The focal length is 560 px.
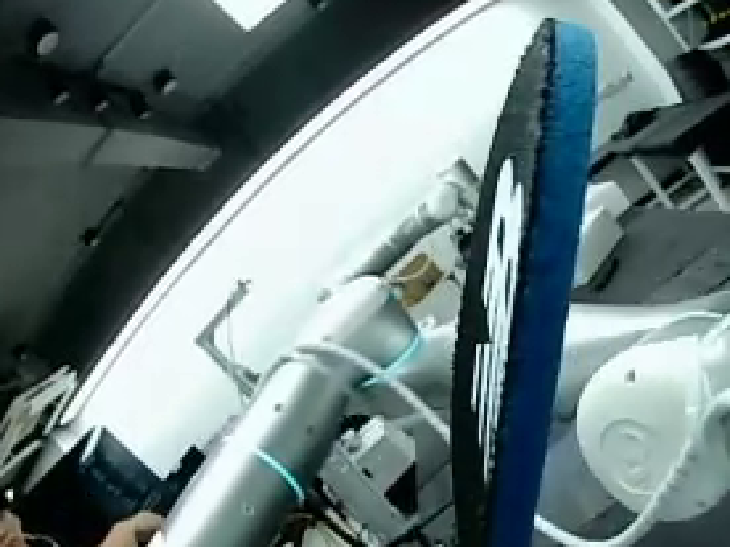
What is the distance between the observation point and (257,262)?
4966 millimetres

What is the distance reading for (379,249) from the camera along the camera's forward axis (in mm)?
1632

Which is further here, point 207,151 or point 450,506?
point 207,151

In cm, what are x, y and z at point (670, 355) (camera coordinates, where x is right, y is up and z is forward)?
(14.0, -3.3, 22.7)

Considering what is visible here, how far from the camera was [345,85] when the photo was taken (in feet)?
15.000

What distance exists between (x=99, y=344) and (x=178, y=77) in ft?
8.966

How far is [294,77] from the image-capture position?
184.93 inches

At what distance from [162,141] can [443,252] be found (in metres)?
2.417

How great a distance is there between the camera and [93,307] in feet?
16.825

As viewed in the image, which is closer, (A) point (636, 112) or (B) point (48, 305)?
(A) point (636, 112)

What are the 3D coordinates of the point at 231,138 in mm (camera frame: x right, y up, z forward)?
(-1221, 1242, 4824)

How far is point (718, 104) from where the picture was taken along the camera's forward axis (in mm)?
2986

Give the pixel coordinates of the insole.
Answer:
(506,445)

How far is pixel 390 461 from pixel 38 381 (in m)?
3.524

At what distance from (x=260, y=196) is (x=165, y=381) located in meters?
1.976

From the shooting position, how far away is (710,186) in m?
3.142

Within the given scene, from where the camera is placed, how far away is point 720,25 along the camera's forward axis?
3.634 metres
